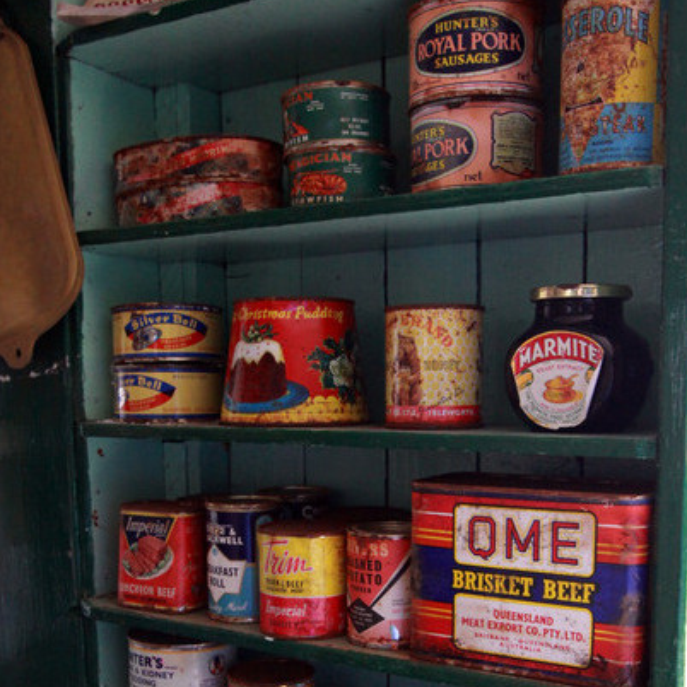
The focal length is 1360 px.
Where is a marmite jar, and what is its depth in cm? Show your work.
Location: (578, 361)
Edge pixels: (568, 429), (590, 284)
Size in pixels = √((590 − 568)² + (429 − 284)²) = 147 px
True size ≈ 11.4 cm
Distance from the camera = focal length × true size ÷ size in pixels = 1360 × 11.4 ÷ 147 = 105.5 cm
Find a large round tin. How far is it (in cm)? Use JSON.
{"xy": [612, 76], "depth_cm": 102.0}
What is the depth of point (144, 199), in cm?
130.5
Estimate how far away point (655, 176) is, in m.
0.992
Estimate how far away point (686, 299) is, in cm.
98.7
